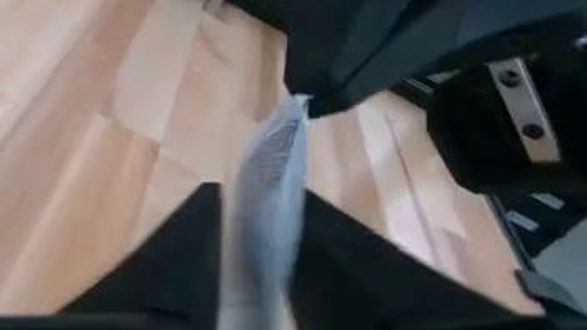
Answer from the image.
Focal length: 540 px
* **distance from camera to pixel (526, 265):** 19 inches
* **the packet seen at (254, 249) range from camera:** 4 inches
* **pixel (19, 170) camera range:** 10 inches
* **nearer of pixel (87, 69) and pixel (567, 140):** Pixel (567, 140)
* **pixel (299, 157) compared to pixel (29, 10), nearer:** Pixel (299, 157)
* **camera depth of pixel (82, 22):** 15 inches
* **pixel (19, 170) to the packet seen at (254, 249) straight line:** 8 inches
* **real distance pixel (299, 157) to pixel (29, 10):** 13 inches
